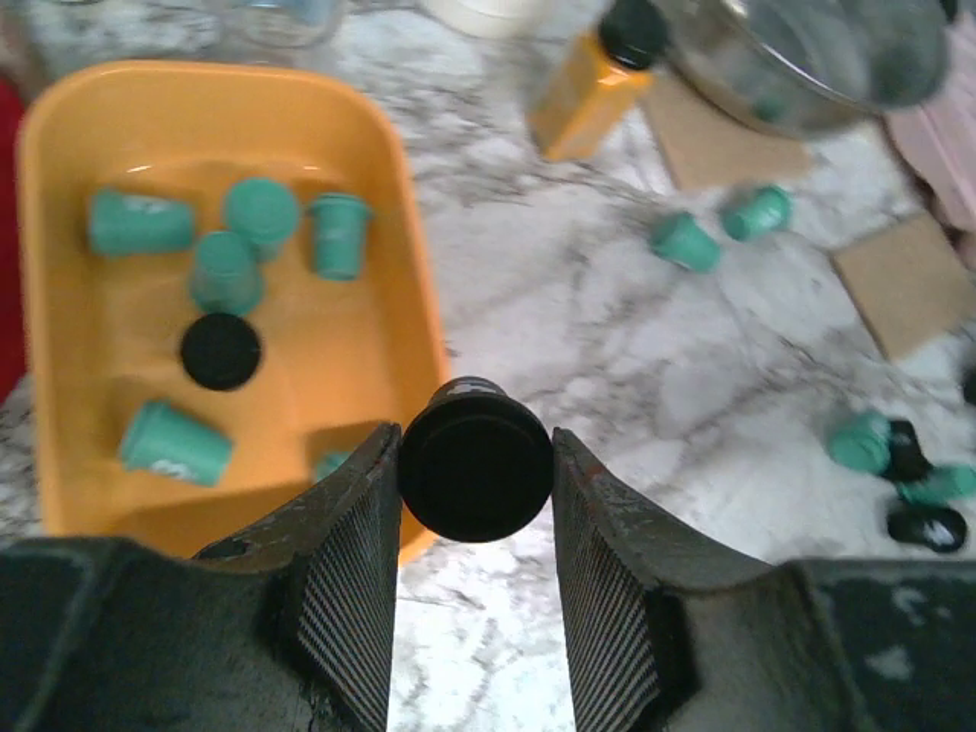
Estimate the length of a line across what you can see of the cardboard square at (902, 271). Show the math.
Physical size: about 9.9 cm
Edge pixels: (881, 232), (936, 334)
Size in the image = sqrt((936 - 881)^2 + (334 - 232)^2) = 116 px
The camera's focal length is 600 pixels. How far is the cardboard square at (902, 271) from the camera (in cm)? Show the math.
Distance from the camera = focal length * physical size / size in the image = 600 * 9.9 / 116 = 51.2 cm
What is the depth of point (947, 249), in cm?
54.5
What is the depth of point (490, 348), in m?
0.365
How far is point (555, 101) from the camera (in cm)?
38.6
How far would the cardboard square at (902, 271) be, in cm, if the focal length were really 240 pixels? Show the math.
Distance from the camera = focal length * physical size / size in the image = 240 * 9.9 / 116 = 20.5 cm
